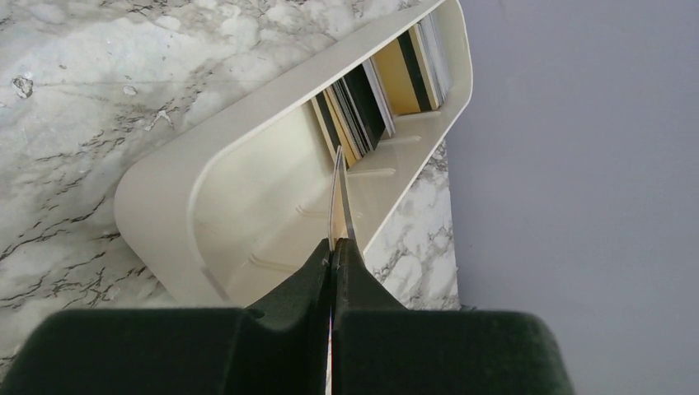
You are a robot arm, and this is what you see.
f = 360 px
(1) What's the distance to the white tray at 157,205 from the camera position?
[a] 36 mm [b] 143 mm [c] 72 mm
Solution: b
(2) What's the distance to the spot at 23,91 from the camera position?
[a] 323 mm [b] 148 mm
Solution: b
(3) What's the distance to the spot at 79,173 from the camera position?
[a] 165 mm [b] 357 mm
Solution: a
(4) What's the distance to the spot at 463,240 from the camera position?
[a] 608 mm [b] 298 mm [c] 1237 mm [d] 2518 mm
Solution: a
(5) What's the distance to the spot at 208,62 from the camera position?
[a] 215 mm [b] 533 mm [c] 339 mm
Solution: a
